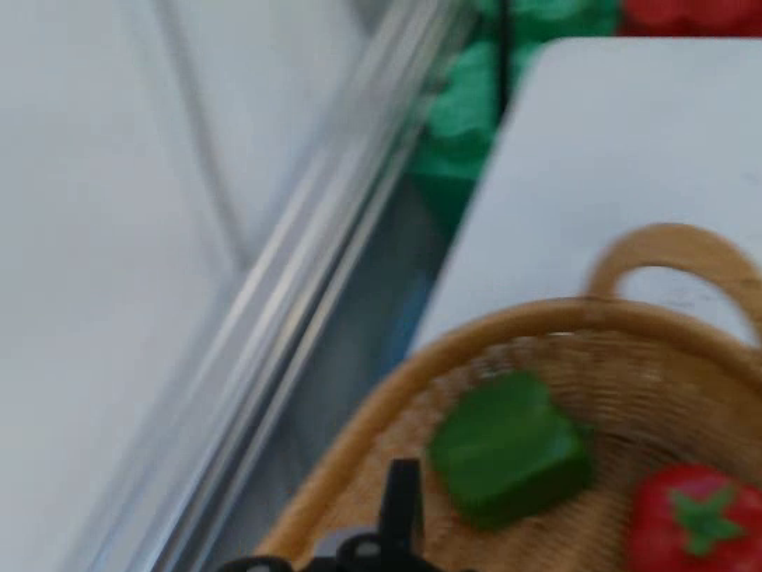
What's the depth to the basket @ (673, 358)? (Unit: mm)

434 millimetres.

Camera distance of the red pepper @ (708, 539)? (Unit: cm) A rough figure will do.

38 centimetres.

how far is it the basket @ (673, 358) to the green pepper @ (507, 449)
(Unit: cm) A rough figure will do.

10 centimetres.

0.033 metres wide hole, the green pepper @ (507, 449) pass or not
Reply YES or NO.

NO.

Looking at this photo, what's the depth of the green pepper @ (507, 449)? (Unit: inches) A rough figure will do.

16 inches.

